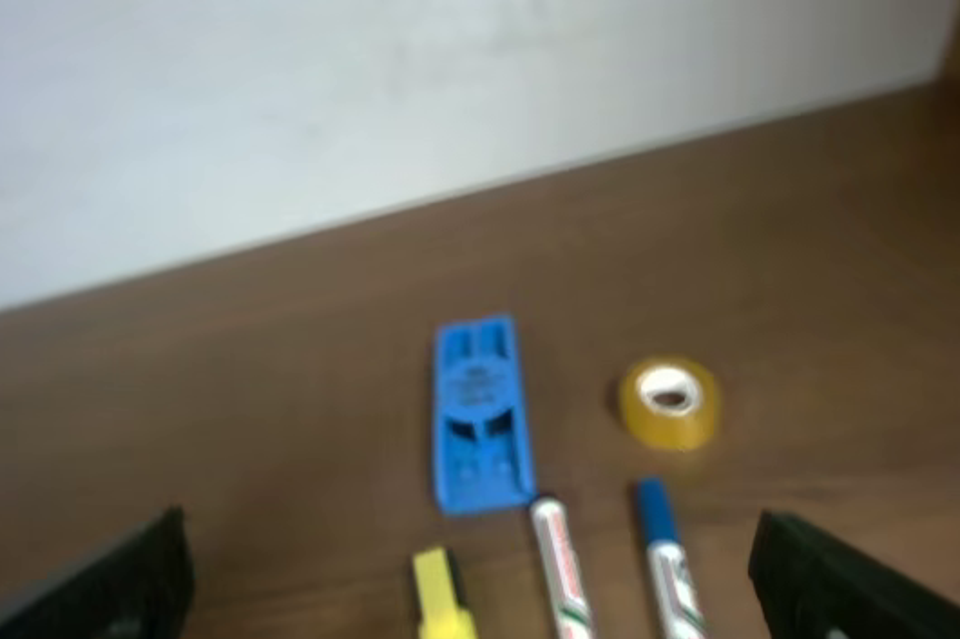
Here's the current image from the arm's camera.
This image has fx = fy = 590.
**To get the tape roll at (x=669, y=395) out of the picture by the shortest sideways route, do I slide it left or right? Return JSON.**
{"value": "right"}

**From the camera's view, which way should the gripper move to get away from the tape roll at (x=669, y=395): right or left? Return JSON.**
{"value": "left"}

**To bring the blue marker at (x=681, y=616) within the gripper's grasp, should the gripper travel toward the camera image's left side? Return JSON.**
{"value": "no"}

